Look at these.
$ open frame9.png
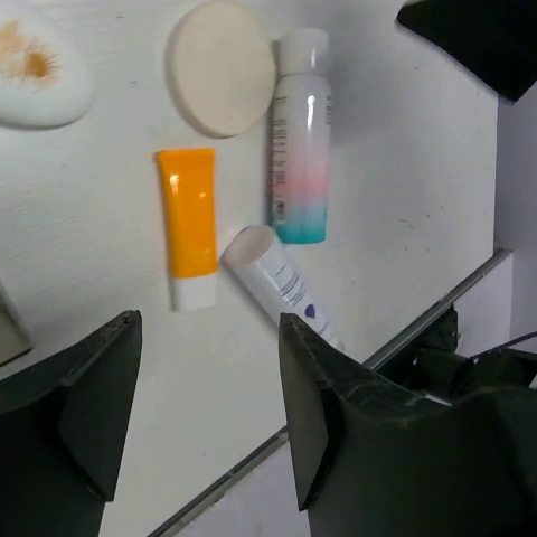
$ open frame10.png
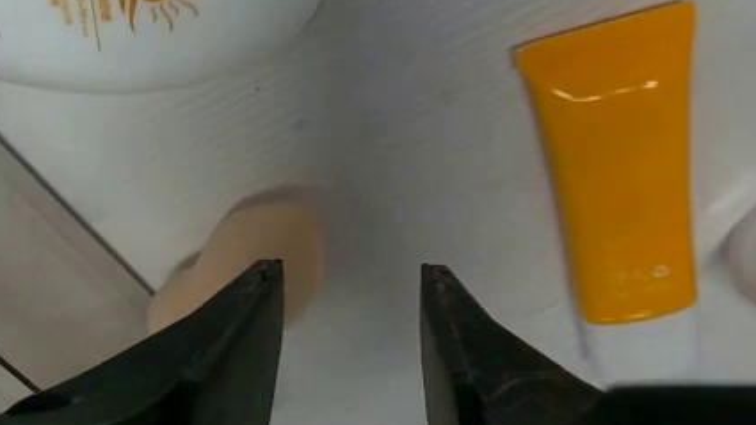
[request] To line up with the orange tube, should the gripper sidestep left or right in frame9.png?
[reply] left
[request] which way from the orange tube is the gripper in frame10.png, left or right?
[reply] left
